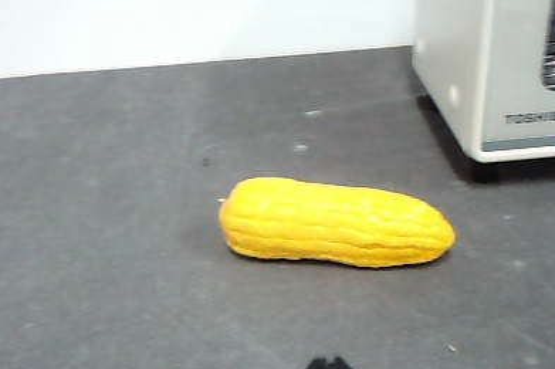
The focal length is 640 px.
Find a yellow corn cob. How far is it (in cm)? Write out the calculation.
Pixel: (274, 216)
Opposite edges: (220, 213), (455, 233)
Size in pixels = sqrt((455 - 220)**2 + (233 - 213)**2) = 236 px
Real size ~ 13.4 cm
Depth = focal length * real size / size in pixels = 640 * 13.4 / 236 = 36.3 cm
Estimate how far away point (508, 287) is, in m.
0.347
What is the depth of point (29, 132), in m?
0.575
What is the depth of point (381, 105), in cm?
58.7
